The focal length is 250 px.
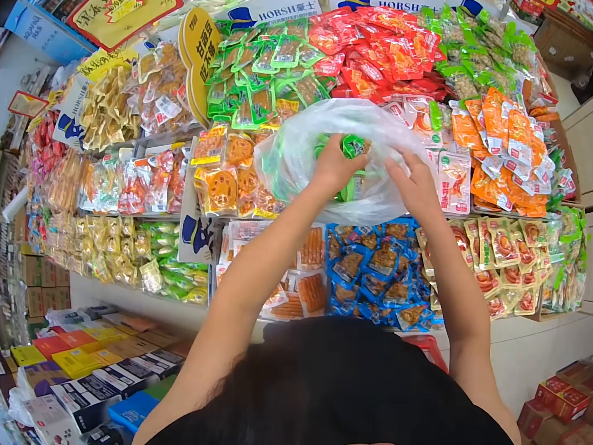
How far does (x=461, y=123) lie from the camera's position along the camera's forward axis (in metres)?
0.413

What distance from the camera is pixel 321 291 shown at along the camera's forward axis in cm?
57.8

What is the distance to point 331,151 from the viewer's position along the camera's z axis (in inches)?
15.48

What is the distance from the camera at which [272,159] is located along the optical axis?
45.4 centimetres

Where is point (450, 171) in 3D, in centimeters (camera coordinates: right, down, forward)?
(31.4, -10.5, 44.0)

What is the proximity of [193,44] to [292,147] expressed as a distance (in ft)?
1.187

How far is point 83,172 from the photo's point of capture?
704mm

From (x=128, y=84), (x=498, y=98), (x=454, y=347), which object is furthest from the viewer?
(x=128, y=84)

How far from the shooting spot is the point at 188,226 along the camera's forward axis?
0.547 m

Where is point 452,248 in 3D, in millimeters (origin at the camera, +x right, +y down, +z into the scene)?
(222, 37, 310)

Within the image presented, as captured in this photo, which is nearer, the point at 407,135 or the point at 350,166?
the point at 407,135

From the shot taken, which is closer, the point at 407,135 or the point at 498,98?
the point at 407,135

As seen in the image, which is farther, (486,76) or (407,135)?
(486,76)

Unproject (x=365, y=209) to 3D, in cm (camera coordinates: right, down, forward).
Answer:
(11.1, -2.1, 40.1)

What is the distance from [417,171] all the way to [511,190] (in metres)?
0.287

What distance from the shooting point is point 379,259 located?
507mm

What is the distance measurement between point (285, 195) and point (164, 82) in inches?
18.90

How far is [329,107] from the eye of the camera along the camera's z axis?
0.376m

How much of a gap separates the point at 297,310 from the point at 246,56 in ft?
1.986

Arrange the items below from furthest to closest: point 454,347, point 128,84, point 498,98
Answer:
point 128,84, point 498,98, point 454,347

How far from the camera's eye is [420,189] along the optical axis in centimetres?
32.3

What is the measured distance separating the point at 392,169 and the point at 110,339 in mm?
1786

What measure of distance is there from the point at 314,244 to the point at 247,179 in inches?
8.20
